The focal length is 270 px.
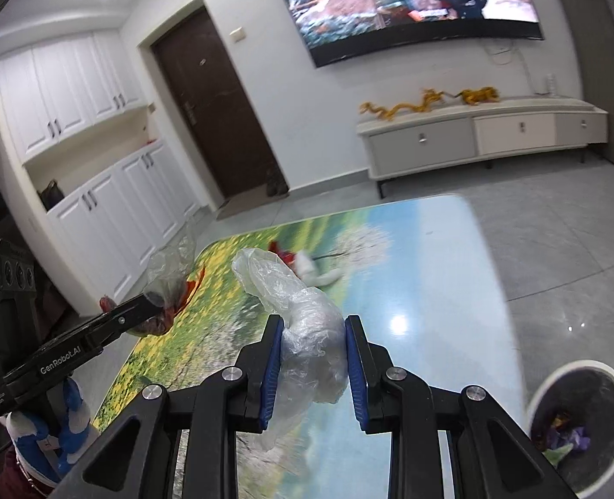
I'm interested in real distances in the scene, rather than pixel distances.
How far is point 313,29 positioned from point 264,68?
1.352ft

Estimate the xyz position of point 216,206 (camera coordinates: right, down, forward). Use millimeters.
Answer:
(-926, -439, 2604)

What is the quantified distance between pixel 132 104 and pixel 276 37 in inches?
59.40

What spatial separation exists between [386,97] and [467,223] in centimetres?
135.6

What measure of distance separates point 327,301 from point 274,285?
0.029m

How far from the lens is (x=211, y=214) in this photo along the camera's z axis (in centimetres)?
252.7

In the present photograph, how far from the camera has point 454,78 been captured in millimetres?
1159

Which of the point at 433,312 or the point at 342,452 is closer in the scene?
the point at 342,452

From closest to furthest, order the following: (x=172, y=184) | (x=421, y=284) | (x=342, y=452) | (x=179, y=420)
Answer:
(x=179, y=420) → (x=342, y=452) → (x=421, y=284) → (x=172, y=184)

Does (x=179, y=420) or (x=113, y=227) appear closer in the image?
(x=179, y=420)

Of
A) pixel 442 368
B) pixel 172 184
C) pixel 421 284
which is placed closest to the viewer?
pixel 442 368

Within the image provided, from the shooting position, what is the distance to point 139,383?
328mm

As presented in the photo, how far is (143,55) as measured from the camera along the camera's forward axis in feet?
5.518

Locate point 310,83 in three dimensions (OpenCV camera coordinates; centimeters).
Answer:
(1.4, -101.0, 139.2)

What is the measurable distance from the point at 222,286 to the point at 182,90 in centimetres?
255.4

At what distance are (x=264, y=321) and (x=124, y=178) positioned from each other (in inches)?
81.85

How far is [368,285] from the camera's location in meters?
0.325

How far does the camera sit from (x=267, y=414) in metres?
0.069

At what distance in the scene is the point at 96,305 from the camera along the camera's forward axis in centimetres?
140.0

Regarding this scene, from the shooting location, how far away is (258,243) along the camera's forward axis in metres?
0.537

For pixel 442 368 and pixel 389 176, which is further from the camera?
pixel 389 176

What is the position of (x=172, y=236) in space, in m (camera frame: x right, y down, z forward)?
(-1.212, -0.125, 2.191)

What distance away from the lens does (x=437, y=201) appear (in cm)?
40.8
